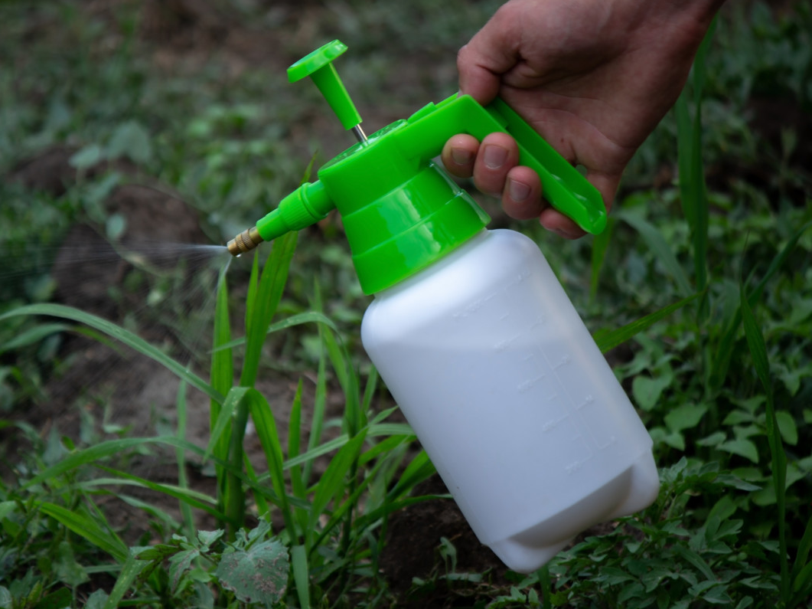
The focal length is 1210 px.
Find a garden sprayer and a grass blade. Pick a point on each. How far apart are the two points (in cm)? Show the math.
Garden sprayer: pixel (477, 324), depth ≈ 62.9 cm
Grass blade: pixel (771, 437), depth ≈ 67.5 cm
Difference in the image plane ≈ 18.0 cm
Depth difference = 67.5 - 62.9 = 4.6 cm
Total distance = √(difference in the image plane² + depth difference²) = √(18.0² + 4.6²) = 18.6 cm
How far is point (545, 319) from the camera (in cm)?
64.3
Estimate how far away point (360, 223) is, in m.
0.65
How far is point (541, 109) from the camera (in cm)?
77.4
